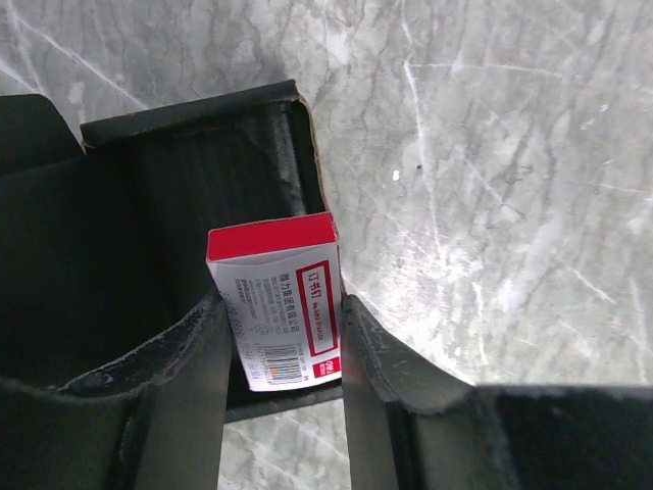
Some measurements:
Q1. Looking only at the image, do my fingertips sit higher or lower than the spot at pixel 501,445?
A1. higher

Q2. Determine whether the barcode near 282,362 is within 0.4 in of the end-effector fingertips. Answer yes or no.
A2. no

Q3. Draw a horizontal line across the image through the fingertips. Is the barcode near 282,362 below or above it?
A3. below

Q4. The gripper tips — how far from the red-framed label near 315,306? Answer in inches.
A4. 0.7 in

